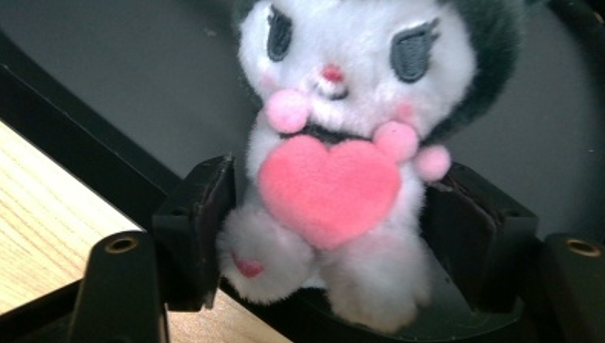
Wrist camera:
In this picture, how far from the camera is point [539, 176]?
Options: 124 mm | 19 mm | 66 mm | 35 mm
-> 124 mm
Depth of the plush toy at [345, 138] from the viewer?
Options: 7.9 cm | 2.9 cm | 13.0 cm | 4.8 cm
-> 7.9 cm
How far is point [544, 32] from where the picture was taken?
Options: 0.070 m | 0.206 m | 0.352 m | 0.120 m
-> 0.120 m
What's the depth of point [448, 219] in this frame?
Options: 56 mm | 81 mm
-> 81 mm
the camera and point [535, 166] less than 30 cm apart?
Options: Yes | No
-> Yes
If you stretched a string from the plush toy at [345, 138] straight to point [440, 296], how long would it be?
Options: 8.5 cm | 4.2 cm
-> 8.5 cm
